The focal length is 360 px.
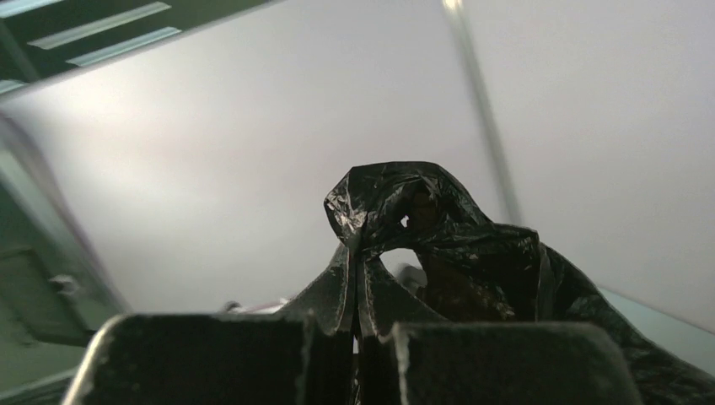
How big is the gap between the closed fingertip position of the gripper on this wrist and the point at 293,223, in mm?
768

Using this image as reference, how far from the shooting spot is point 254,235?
34.37 inches

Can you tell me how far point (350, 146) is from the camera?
35.84 inches

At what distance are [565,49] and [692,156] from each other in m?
0.301

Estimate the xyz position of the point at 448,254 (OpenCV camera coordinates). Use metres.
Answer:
(0.038, 0.023, 0.160)

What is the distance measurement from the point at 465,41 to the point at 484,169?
35.4cm

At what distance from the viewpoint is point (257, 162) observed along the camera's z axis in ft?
2.766

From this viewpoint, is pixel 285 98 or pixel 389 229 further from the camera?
pixel 285 98

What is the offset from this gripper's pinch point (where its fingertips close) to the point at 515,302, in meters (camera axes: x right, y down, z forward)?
(0.072, 0.028, 0.014)

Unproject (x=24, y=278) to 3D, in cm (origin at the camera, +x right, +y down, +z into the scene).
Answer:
(-66.0, 14.9, 70.5)

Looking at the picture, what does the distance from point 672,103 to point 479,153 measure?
1.558 feet

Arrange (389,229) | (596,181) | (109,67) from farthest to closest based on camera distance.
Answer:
(596,181) > (109,67) > (389,229)

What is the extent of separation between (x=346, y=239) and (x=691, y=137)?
0.745 metres

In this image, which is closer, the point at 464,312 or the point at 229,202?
the point at 464,312

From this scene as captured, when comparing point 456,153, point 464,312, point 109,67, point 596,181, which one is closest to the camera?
point 464,312

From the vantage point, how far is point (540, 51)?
0.785m

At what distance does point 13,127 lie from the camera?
679 millimetres

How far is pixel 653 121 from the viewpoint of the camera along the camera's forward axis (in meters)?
0.647

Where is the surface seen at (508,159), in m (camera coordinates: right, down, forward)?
(0.426, -0.125, 1.043)

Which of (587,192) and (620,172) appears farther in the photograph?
(587,192)

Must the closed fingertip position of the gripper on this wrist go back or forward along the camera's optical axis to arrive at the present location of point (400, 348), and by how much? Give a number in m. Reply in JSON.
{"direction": "back", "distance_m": 0.116}

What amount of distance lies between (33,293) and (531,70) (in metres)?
1.157

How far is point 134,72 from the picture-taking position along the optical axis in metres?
0.731

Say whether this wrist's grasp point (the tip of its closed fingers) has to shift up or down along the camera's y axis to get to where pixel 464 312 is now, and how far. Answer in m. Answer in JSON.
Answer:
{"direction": "down", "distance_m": 0.033}

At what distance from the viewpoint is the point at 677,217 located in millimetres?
683

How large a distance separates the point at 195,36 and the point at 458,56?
2.105 ft

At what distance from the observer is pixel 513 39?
2.741 feet
